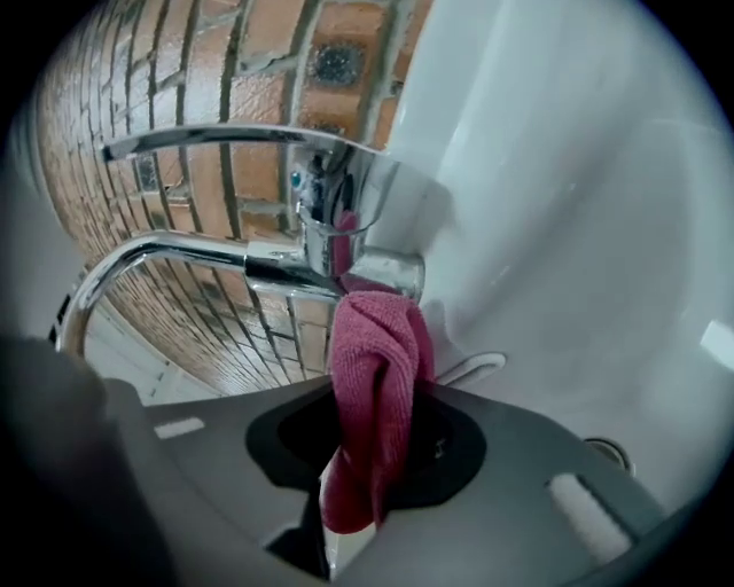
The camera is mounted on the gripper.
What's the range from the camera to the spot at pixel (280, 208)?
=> About 14.2 cm
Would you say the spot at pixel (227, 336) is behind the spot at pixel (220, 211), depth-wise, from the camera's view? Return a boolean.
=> True
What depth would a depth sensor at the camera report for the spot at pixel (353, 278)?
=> About 9.5 cm
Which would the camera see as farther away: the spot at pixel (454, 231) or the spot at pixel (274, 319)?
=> The spot at pixel (274, 319)
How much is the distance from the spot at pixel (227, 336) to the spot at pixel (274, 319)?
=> About 22.3 cm
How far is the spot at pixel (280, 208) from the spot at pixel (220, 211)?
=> About 7.6 cm
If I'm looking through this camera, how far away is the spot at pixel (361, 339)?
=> About 7.4 cm
